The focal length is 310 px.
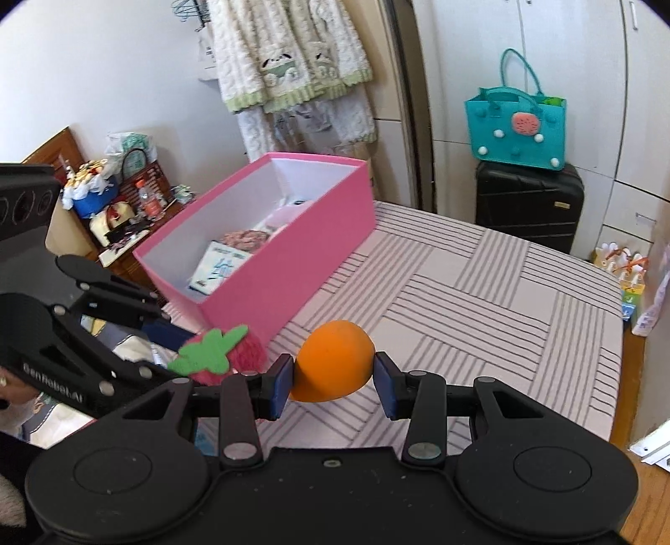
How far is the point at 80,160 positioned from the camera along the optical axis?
2.933 ft

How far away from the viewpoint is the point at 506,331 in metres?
0.29

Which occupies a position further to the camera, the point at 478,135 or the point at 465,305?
the point at 478,135

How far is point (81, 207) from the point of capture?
34.87 inches

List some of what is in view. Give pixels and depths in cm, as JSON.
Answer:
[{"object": "cluttered wooden shelf", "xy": [112, 201], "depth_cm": 99.0}, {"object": "orange foam egg", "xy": [332, 360], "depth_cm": 14.0}, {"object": "pink box", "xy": [268, 268], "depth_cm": 31.2}]

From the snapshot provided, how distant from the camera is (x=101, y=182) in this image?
2.882ft

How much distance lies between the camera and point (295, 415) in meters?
0.29

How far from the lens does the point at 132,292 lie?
0.19 meters

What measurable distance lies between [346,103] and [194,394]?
1301mm

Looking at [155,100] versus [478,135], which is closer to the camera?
[478,135]

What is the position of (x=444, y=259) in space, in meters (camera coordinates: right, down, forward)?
(0.148, -0.041, 0.388)

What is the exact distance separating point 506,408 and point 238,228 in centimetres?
49.4

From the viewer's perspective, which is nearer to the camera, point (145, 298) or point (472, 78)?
point (145, 298)

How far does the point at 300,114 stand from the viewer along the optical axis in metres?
1.33

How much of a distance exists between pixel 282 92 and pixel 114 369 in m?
1.01

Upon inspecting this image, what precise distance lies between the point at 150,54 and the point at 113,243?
87.9 centimetres

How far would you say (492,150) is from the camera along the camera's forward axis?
2.488 feet

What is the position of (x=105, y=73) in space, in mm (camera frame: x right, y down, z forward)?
(-964, -926, 812)
